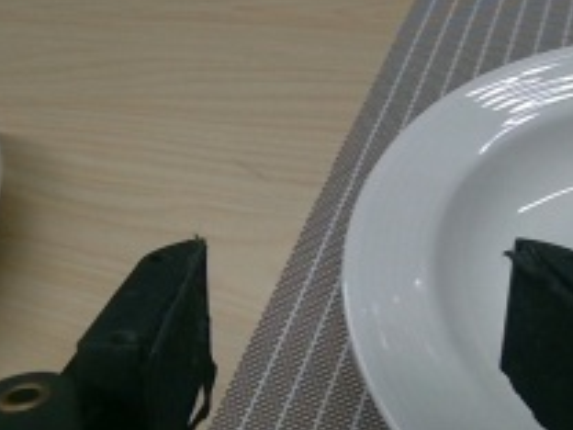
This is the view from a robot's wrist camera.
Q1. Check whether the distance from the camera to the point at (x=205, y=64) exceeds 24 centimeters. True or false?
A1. true

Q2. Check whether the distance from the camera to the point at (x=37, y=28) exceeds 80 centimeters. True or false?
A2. false

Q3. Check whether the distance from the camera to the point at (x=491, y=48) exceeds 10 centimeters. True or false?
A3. true

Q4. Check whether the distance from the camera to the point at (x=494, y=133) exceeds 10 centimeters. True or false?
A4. true

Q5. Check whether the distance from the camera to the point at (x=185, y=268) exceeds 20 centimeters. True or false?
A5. false

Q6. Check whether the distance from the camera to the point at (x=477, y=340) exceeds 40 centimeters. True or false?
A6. false

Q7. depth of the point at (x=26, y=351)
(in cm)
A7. 25.8 centimeters

